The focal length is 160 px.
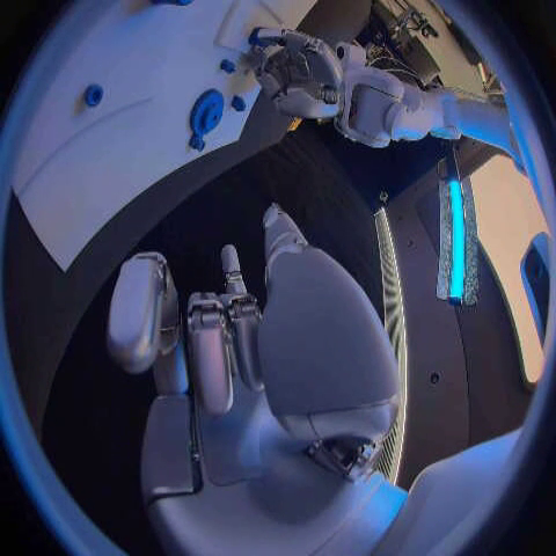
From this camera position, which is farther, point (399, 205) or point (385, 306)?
point (399, 205)

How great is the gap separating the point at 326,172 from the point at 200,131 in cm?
205.6

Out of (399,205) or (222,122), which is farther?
(399,205)

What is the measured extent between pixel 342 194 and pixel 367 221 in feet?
2.11

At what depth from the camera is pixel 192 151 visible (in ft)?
0.70

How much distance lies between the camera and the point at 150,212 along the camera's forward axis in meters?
0.22

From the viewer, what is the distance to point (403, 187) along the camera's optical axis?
7.014ft

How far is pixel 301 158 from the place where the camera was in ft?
5.19

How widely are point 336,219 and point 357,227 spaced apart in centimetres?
48.4

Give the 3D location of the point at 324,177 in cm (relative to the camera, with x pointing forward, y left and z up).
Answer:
(172.5, -63.5, 98.9)

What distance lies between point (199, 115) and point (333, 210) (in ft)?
5.33

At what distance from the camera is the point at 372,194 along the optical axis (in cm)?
245.7

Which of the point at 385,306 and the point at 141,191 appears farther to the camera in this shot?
the point at 385,306

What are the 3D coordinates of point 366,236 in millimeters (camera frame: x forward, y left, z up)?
(1873, -1259, 445)

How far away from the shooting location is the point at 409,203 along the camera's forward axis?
6.214ft

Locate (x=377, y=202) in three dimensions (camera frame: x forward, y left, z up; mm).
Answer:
(2490, -1988, 1166)

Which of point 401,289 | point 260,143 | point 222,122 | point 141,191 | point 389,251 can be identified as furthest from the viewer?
point 389,251

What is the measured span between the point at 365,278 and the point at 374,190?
1.87 metres

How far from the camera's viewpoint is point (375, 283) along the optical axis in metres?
1.60

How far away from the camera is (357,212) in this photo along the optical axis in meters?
1.97

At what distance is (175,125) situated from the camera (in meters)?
0.14

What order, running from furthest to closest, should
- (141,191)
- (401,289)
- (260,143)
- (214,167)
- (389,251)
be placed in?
1. (389,251)
2. (401,289)
3. (260,143)
4. (214,167)
5. (141,191)

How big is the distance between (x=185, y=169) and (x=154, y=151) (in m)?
0.11
